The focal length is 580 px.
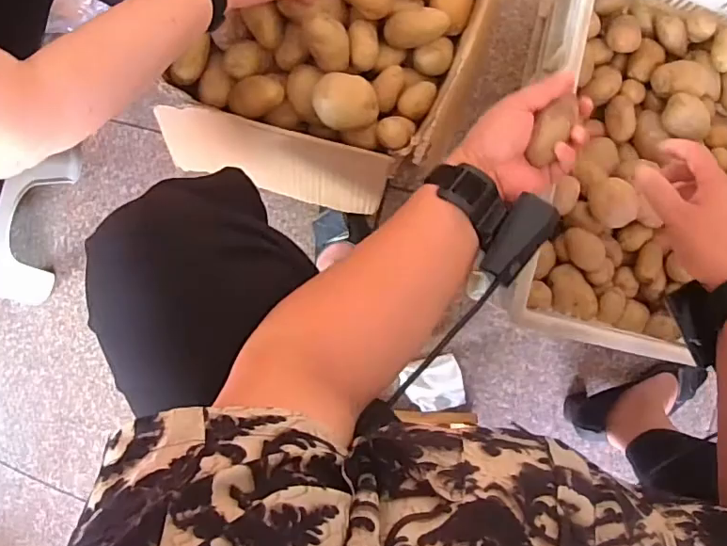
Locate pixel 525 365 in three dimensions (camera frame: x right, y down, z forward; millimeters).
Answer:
(233, 139, 819)

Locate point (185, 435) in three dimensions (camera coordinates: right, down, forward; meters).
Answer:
(-0.087, 0.081, 0.268)

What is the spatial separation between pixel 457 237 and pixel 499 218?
1.49 inches

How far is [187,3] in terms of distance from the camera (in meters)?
0.45

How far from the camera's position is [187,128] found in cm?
62.8

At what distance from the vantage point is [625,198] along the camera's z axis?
1.856ft

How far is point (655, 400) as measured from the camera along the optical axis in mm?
713

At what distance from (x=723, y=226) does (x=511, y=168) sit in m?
0.17

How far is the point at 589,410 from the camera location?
0.74 meters

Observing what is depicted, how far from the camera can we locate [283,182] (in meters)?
0.69

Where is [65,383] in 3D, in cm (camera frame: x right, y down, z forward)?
(-47.0, 18.9, 82.1)

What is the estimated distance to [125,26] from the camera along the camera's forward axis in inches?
15.78

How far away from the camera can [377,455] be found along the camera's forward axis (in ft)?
0.95

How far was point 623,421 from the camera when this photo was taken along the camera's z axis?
0.69 metres
